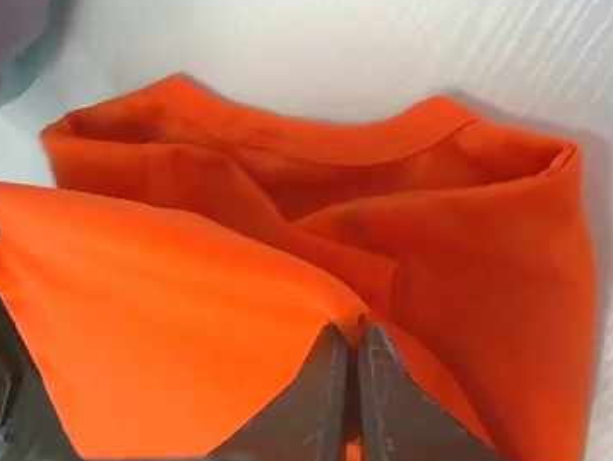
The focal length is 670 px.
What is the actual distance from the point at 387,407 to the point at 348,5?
6.67 inches

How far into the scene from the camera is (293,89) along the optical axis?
9.98 inches

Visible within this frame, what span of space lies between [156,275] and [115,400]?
3.00 inches

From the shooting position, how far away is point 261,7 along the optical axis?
0.256 m

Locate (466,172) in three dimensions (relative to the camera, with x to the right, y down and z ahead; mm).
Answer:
(50, -18, 205)

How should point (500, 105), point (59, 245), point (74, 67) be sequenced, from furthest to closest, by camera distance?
point (74, 67) > point (59, 245) > point (500, 105)

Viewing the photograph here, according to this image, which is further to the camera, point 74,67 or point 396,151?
point 74,67

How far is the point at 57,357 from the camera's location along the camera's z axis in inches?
11.21

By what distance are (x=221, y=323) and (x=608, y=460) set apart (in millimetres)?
126

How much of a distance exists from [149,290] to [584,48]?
0.151 metres

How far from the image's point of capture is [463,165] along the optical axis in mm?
205

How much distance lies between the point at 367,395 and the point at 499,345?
121 millimetres

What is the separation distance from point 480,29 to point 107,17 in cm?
19.4

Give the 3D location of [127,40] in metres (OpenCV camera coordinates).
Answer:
(-0.081, -0.086, 0.315)

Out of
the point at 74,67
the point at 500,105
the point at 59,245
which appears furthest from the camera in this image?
the point at 74,67

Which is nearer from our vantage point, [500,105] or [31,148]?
[500,105]

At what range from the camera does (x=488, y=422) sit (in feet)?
0.706

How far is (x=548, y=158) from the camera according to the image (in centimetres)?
18.8

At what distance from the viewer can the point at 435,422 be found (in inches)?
3.45

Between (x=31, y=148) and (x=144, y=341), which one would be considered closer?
(x=144, y=341)

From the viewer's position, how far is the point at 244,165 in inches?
10.51

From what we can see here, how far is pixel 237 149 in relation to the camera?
268 millimetres

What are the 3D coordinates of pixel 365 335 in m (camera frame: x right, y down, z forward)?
(0.012, 0.021, 0.132)
